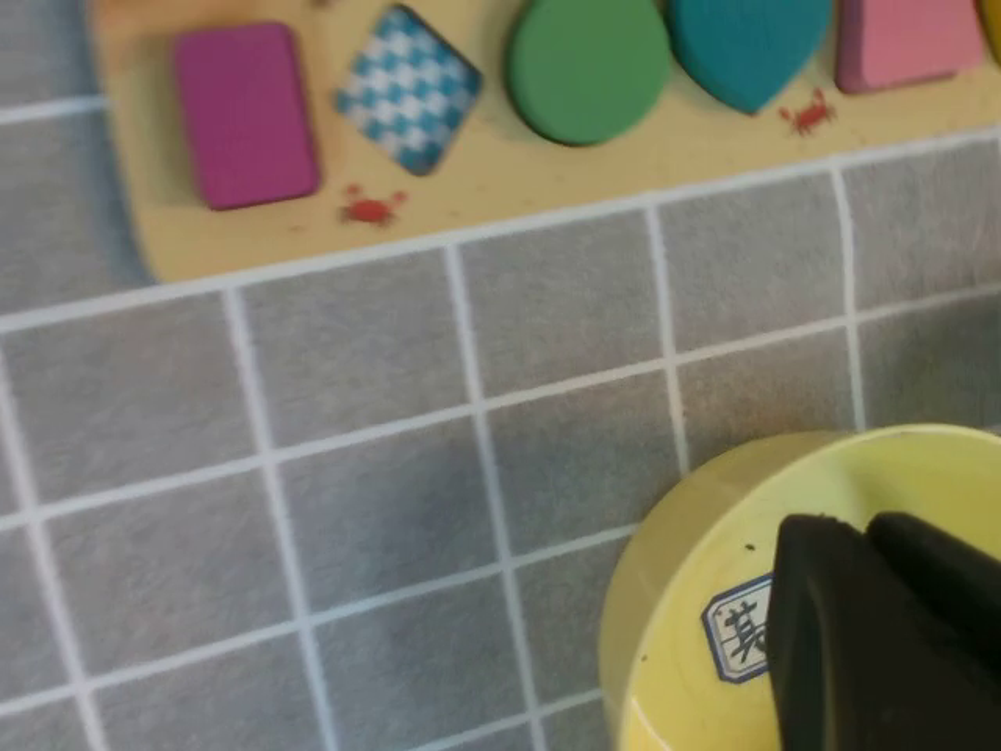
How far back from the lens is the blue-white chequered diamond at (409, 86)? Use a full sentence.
The depth of the blue-white chequered diamond at (409, 86) is 196 millimetres.
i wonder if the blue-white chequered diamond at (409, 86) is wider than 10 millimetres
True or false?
True.
